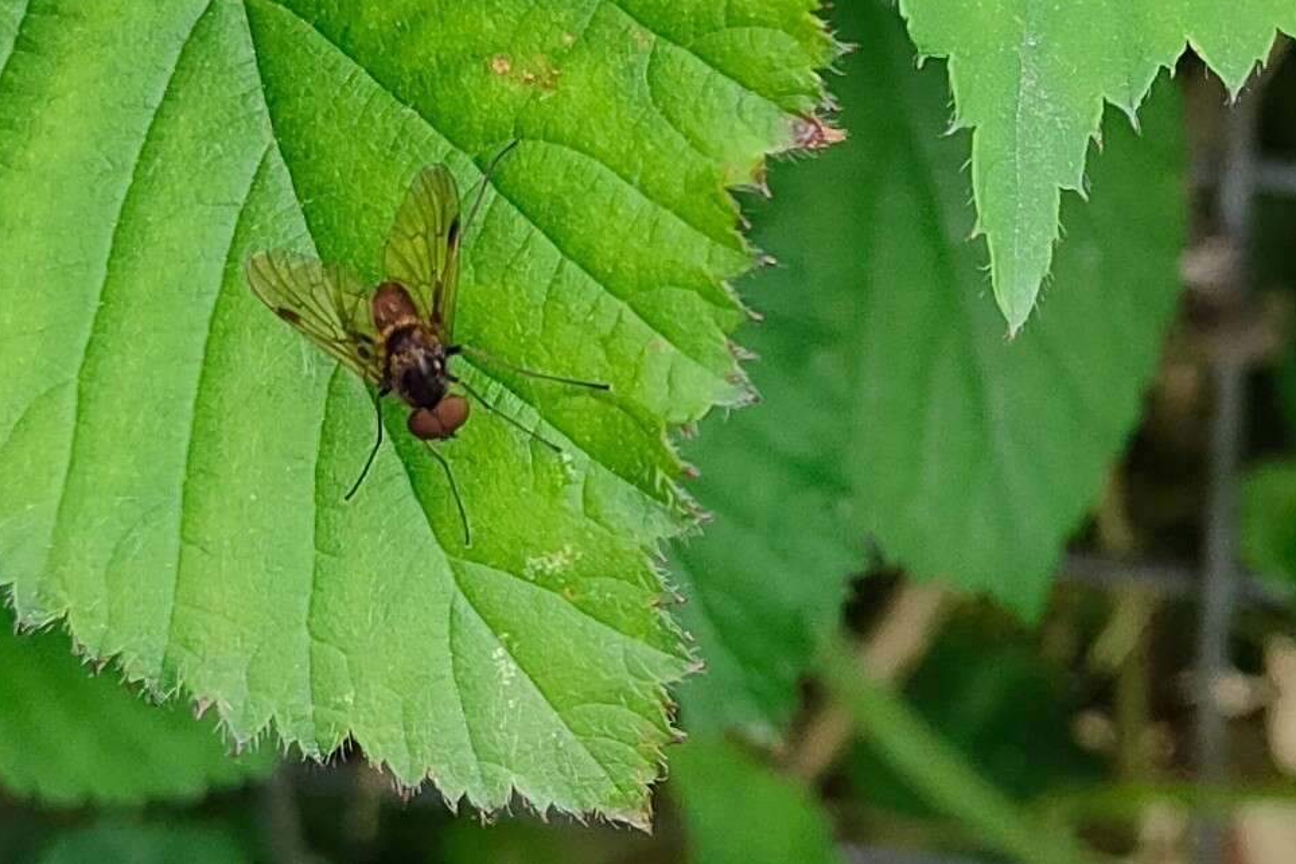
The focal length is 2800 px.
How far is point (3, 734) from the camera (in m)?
0.14
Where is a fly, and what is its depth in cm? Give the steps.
Location: (401, 316)
Edge pixels: (389, 229), (469, 544)
Size in pixels = √((469 - 389)² + (544 - 229)²) = 325 px
Actual size ≈ 1.2 cm
Distance = focal length × actual size / size in pixels = 2800 × 1.2 / 325 = 10.3 cm
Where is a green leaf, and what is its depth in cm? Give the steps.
Location: (919, 374)
Edge pixels: (728, 722), (1164, 88)
Size in pixels = √((1164 - 728)² + (722 - 88)²) = 769 px
Actual size ≈ 4.0 cm
Distance = focal length × actual size / size in pixels = 2800 × 4.0 / 769 = 14.6 cm
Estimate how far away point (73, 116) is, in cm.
10.7
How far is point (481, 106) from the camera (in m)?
0.10
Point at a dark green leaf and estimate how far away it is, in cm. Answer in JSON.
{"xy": [42, 705], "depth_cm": 14.0}
